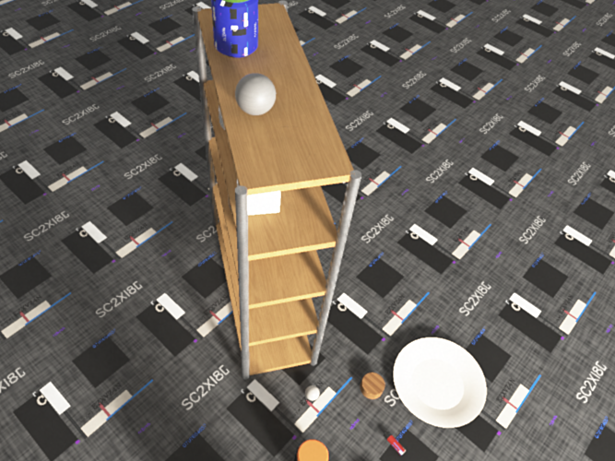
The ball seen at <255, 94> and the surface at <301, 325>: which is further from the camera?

surface at <301, 325>

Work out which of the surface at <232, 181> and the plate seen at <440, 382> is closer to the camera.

surface at <232, 181>

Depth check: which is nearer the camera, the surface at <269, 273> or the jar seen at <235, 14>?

jar seen at <235, 14>

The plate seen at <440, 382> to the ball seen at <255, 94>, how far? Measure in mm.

782

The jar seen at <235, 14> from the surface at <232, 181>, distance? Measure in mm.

256

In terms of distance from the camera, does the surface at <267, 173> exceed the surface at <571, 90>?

No

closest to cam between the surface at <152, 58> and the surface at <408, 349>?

surface at <408, 349>

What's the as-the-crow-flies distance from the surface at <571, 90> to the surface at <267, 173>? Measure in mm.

1580

